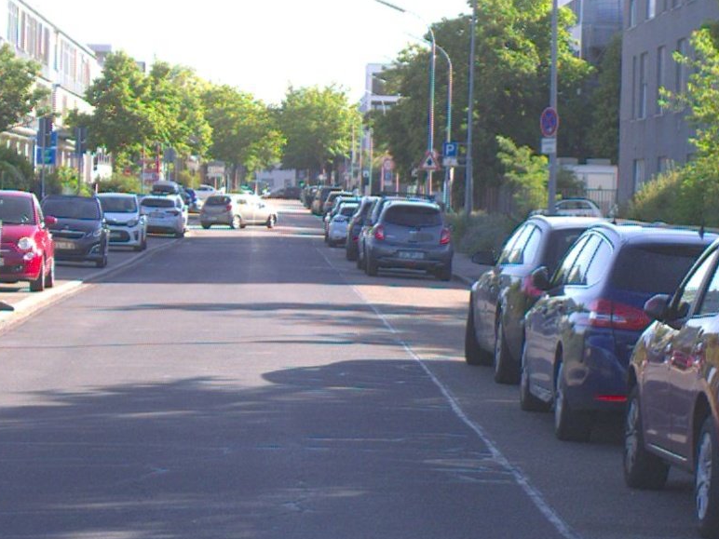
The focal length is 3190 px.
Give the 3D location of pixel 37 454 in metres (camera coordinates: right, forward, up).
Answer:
(-1.92, 18.97, -1.10)

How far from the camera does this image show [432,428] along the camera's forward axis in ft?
71.7

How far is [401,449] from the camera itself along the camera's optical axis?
789 inches

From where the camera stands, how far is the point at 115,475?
702 inches

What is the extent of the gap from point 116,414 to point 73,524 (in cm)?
749

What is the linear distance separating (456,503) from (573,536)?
134 cm

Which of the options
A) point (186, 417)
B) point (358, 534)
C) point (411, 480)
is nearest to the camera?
point (358, 534)

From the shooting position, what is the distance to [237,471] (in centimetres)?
1805

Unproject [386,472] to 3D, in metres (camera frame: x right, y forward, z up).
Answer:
(0.15, 18.22, -1.15)

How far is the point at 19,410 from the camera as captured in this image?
2293 cm

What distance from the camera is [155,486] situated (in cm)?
1706

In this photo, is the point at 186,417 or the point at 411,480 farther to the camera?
the point at 186,417

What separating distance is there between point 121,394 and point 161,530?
32.2ft

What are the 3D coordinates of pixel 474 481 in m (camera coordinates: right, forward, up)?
(0.64, 17.93, -1.18)

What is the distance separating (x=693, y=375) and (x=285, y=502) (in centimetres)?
225

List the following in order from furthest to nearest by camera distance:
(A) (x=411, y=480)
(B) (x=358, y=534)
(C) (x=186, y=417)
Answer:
(C) (x=186, y=417) → (A) (x=411, y=480) → (B) (x=358, y=534)

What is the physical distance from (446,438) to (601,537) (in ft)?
18.4

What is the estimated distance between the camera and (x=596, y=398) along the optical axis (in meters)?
20.7

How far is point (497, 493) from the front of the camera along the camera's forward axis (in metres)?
17.3

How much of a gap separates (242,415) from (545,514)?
6526 mm

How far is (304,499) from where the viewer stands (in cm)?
1656
